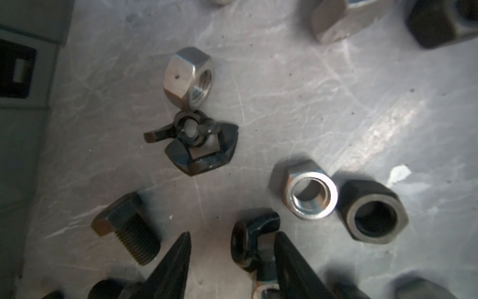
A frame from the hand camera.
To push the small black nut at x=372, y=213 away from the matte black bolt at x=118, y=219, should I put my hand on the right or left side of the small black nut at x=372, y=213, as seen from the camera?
Left
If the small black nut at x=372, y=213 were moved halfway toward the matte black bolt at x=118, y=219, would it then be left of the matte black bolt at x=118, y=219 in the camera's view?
No
